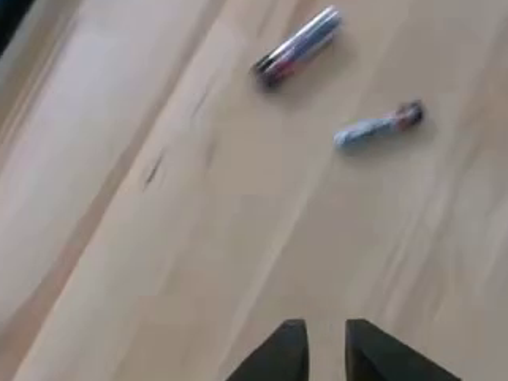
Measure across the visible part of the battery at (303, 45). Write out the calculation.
Actual span ≈ 5.1 cm
Edge pixels: (259, 80), (339, 18)
Apparent span = sqrt((339 - 259)^2 + (80 - 18)^2) = 101 px
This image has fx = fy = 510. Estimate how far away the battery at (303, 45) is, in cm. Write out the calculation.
Distance = focal length * actual span / apparent span = 510 * 5.1 / 101 = 25.8 cm
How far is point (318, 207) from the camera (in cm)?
25.0
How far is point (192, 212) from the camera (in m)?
0.25
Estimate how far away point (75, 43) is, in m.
0.27
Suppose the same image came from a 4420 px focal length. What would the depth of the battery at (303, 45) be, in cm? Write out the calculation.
Distance = focal length * actual span / apparent span = 4420 * 5.1 / 101 = 223.2 cm
